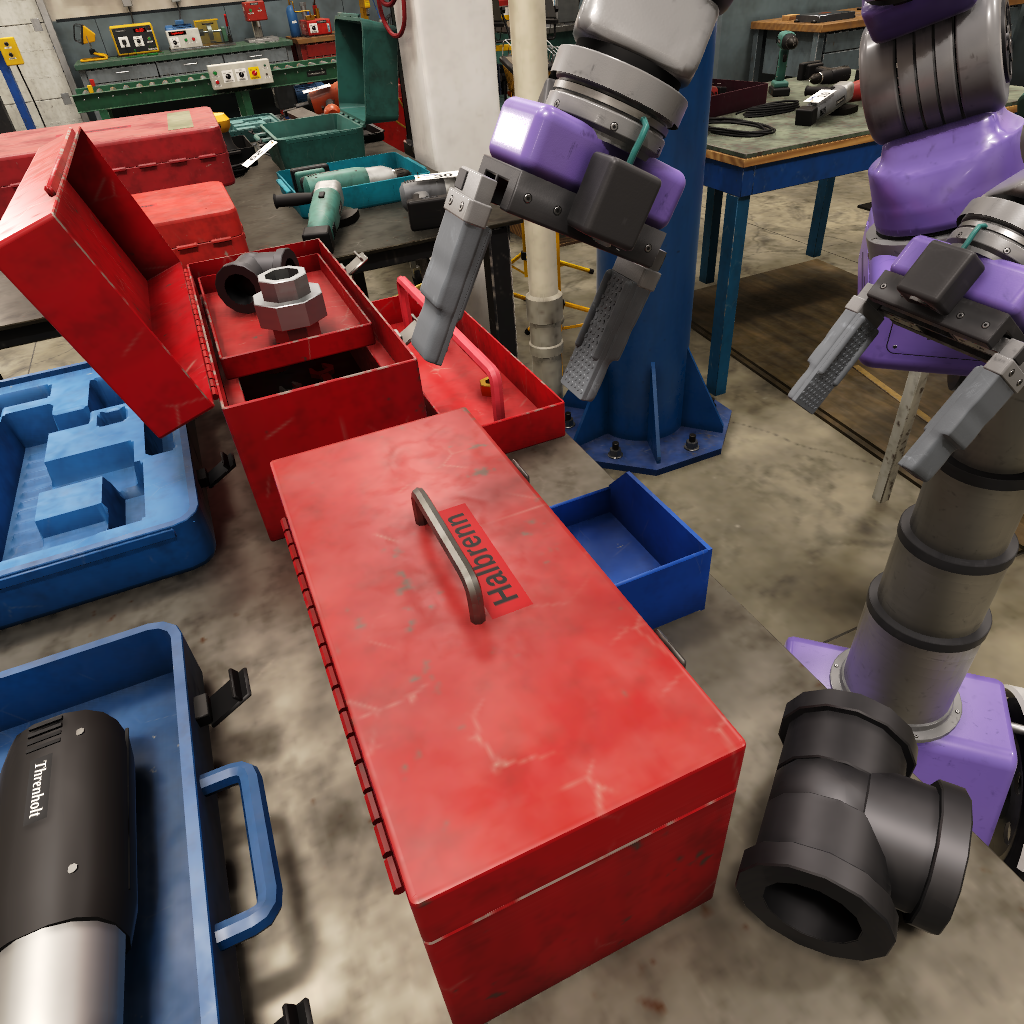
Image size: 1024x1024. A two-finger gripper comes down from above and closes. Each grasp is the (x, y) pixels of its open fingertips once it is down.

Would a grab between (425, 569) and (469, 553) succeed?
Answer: Yes

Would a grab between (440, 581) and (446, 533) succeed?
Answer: No

